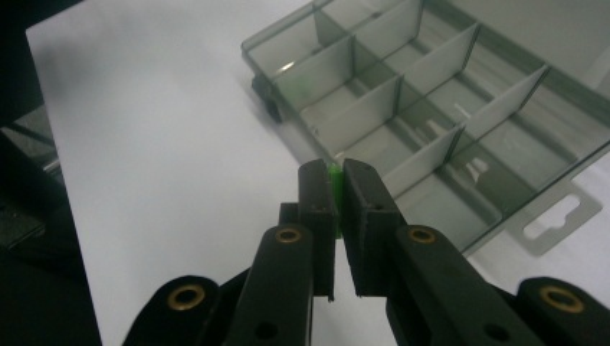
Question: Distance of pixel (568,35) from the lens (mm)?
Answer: 229mm.

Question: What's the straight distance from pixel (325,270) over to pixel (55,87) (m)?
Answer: About 0.359m.

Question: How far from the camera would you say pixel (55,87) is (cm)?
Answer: Estimated at 30.8cm.

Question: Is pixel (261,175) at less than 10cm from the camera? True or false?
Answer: false

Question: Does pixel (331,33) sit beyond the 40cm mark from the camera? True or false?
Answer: false

